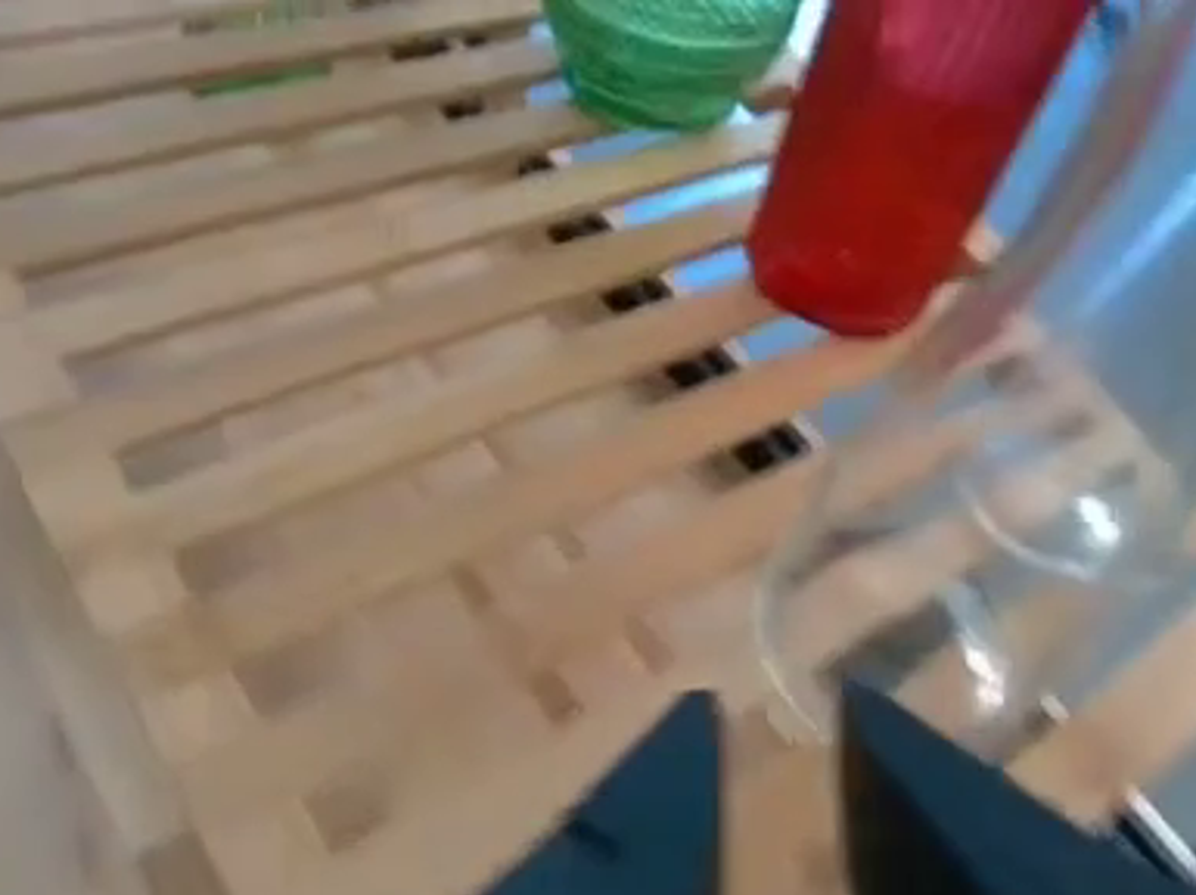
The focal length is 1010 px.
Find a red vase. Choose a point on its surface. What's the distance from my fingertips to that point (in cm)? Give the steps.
Where the fingertips would meet: at (784, 732), depth: about 10.9 cm
Red vase: at (933, 73), depth: about 20.1 cm
Forward = object depth - fingertip depth = 20.1 - 10.9 = 9.2 cm
Right of the fingertips: about 3.9 cm
Down from the fingertips: about -11.6 cm
Straight-line distance = sqrt(forward^2 + right^2 + down^2) = sqrt(9.2^2 + 3.9^2 + (-11.6)^2) = 15.3 cm
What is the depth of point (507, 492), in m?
0.21
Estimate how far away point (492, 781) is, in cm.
17.3
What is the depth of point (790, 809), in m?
0.18
